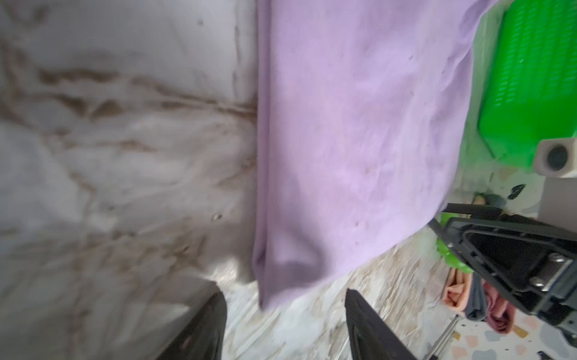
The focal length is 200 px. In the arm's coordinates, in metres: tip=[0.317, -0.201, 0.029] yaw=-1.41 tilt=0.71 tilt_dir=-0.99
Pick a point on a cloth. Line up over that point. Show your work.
Cloth: pixel (365, 66)
Where the gripper would land: (274, 297)
Offset right in the image ≈ 0.043 m
Offset up in the image ≈ 0.102 m
Image right, in the arm's axes = (cos(yaw), sin(yaw)) = (cos(-1.41), sin(-1.41)) = (0.160, -0.987)
Image up, in the arm's axes = (-sin(yaw), cos(yaw)) = (0.987, 0.160)
Move = offset right * image right + offset up * image up = 0.043 * (0.160, -0.987) + 0.102 * (0.987, 0.160) = (0.108, -0.026) m
New position = tip + move = (0.317, -0.201) + (0.108, -0.026) = (0.425, -0.227) m
Length of the move = sqrt(0.108^2 + (-0.026)^2) = 0.111 m
Lined up before moving (within 0.02 m)? 0.111 >= 0.02, so no
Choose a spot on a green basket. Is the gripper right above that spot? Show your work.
Green basket: pixel (520, 88)
Where the gripper would land: (274, 297)
Offset right in the image ≈ 0.397 m
Offset up in the image ≈ 0.141 m
Image right, in the arm's axes = (cos(yaw), sin(yaw)) = (cos(-1.41), sin(-1.41)) = (0.160, -0.987)
Image up, in the arm's axes = (-sin(yaw), cos(yaw)) = (0.987, 0.160)
Move = offset right * image right + offset up * image up = 0.397 * (0.160, -0.987) + 0.141 * (0.987, 0.160) = (0.203, -0.369) m
New position = tip + move = (0.317, -0.201) + (0.203, -0.369) = (0.520, -0.570) m
Length of the move = sqrt(0.203^2 + (-0.369)^2) = 0.421 m
Lined up (within 0.02 m)? 0.421 >= 0.02, so no
